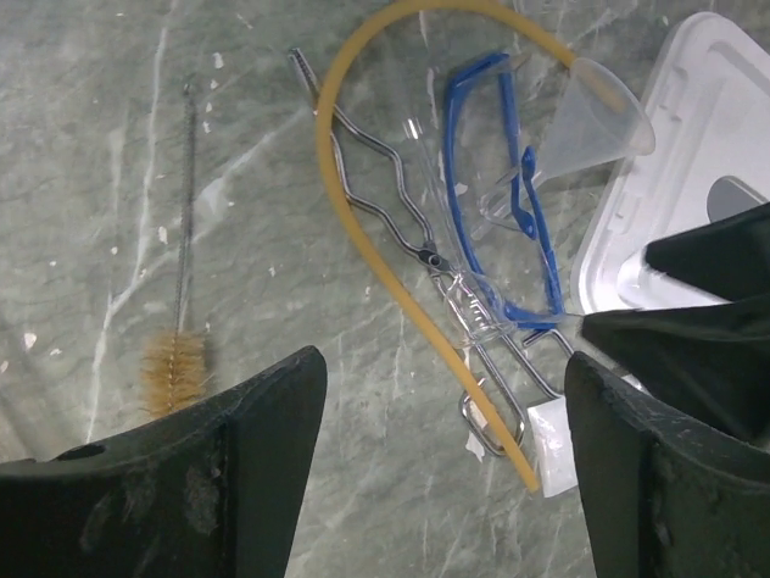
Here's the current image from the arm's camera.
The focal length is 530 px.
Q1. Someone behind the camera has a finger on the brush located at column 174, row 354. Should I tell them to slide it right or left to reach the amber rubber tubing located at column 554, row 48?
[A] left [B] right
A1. B

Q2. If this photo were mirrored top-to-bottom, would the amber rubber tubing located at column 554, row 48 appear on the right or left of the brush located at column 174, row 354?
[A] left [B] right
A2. B

